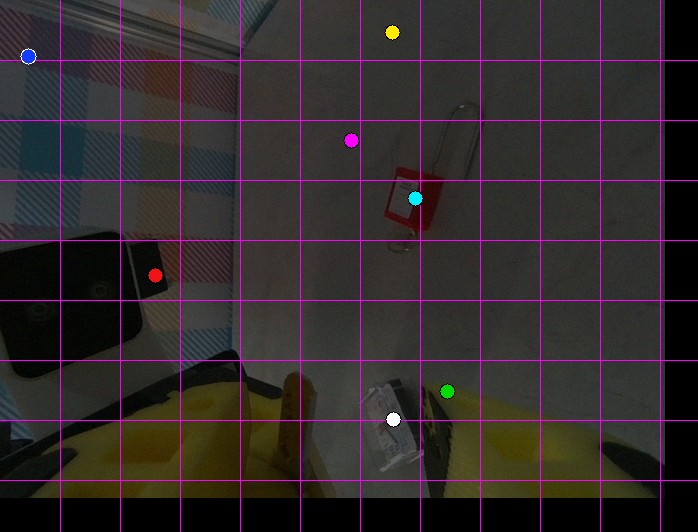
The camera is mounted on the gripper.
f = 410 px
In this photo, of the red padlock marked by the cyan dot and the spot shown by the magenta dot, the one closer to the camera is the red padlock marked by the cyan dot.
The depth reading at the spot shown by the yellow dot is 15.5 inches.
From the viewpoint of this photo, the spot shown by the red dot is 6.4 inches away.
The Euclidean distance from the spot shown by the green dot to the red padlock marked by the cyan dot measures 10.1 inches.
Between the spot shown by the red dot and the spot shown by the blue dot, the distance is 28.7 inches.
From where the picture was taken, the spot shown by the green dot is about 3.3 inches away.
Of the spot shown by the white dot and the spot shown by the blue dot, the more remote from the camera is the spot shown by the blue dot.
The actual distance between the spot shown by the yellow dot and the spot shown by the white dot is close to 13.9 inches.
